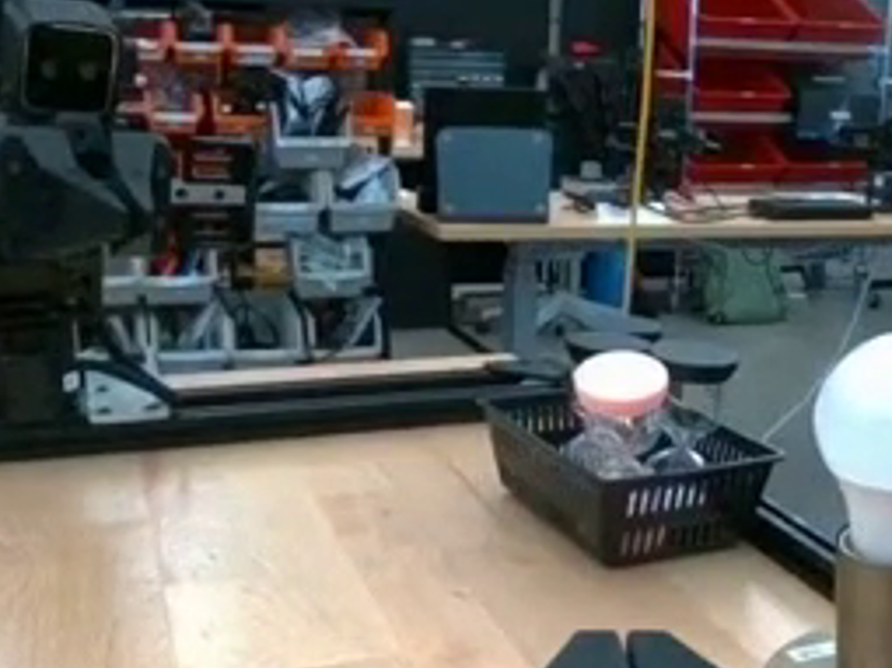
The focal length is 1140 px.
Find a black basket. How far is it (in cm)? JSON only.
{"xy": [655, 515], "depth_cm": 57.9}
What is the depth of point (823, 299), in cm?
441.5
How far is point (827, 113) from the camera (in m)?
3.560
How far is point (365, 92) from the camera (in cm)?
238.7
